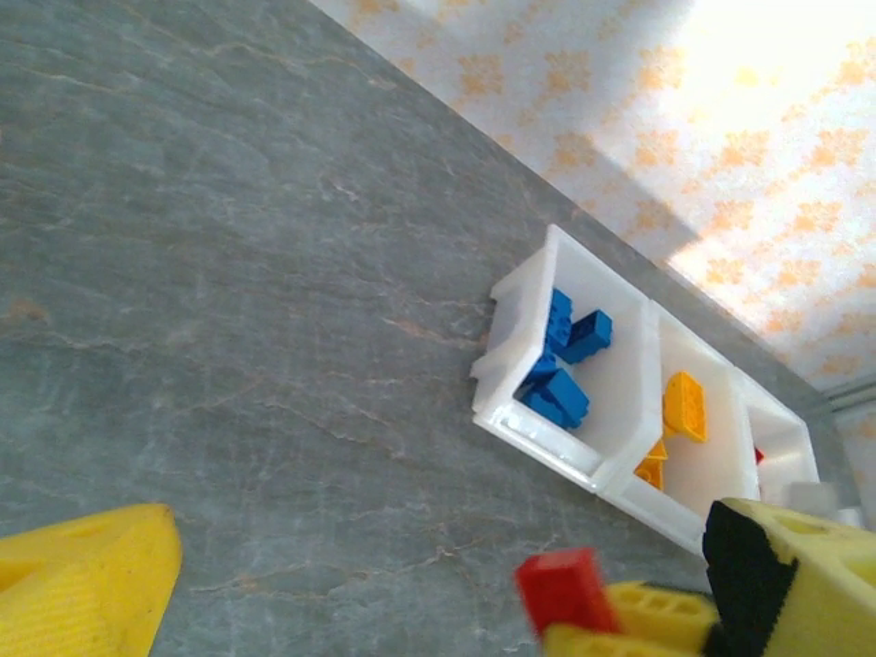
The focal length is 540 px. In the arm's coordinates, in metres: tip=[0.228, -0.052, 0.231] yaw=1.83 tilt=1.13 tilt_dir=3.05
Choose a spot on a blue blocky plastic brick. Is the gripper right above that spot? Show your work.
Blue blocky plastic brick: pixel (591, 331)
Where the gripper would land: (166, 617)
Offset right in the image ~ 0.284 m
Offset up in the image ~ 0.230 m
Image right, in the arm's axes = (cos(yaw), sin(yaw)) = (cos(1.83), sin(1.83)) = (-0.256, 0.967)
Image up, in the arm's axes = (-sin(yaw), cos(yaw)) = (-0.967, -0.256)
Move = offset right * image right + offset up * image up = 0.284 * (-0.256, 0.967) + 0.230 * (-0.967, -0.256) = (-0.295, 0.216) m
New position = tip + move = (0.228, -0.052) + (-0.295, 0.216) = (-0.067, 0.164) m
Distance to move = sqrt((-0.295)**2 + 0.216**2) = 0.366 m
Lined up (within 0.02 m)? 0.366 >= 0.02, so no
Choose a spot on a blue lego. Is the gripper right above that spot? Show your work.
Blue lego: pixel (555, 397)
Where the gripper would land: (166, 617)
Offset right in the image ~ 0.241 m
Offset up in the image ~ 0.161 m
Image right, in the arm's axes = (cos(yaw), sin(yaw)) = (cos(1.83), sin(1.83)) = (-0.256, 0.967)
Image up, in the arm's axes = (-sin(yaw), cos(yaw)) = (-0.967, -0.256)
Move = offset right * image right + offset up * image up = 0.241 * (-0.256, 0.967) + 0.161 * (-0.967, -0.256) = (-0.217, 0.192) m
New position = tip + move = (0.228, -0.052) + (-0.217, 0.192) = (0.011, 0.140) m
Distance to move = sqrt((-0.217)**2 + 0.192**2) = 0.290 m
Lined up (within 0.02 m)? 0.290 >= 0.02, so no
